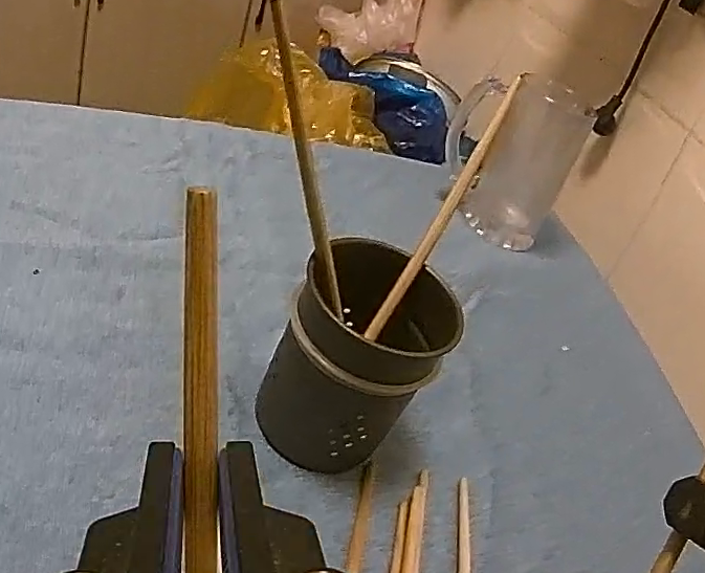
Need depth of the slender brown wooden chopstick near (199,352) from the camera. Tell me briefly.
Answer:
The z-distance from the camera to the slender brown wooden chopstick near (199,352) is 10.7 cm.
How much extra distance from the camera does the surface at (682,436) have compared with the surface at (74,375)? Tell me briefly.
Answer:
Relative to the surface at (74,375), the surface at (682,436) is further back by 15.6 cm.
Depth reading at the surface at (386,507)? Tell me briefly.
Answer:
The distance between the lens and the surface at (386,507) is 33.8 cm.
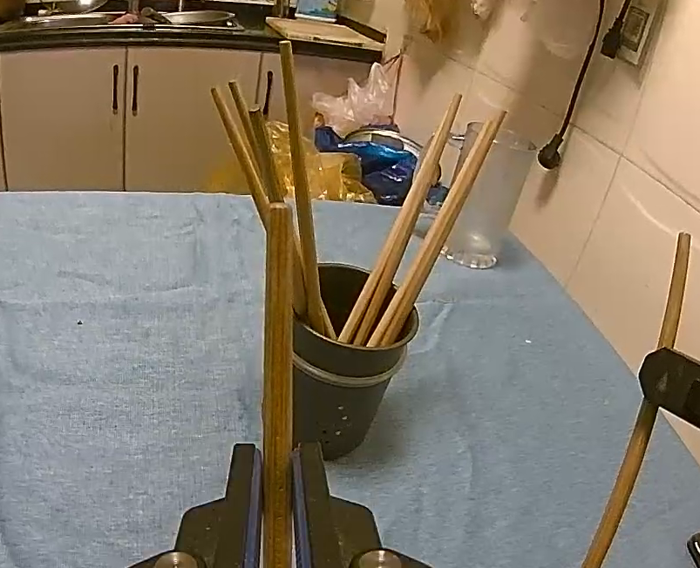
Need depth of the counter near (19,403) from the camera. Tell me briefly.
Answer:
The z-distance from the camera to the counter near (19,403) is 30.0 cm.
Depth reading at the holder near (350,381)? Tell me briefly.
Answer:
The distance between the lens and the holder near (350,381) is 29.7 cm.
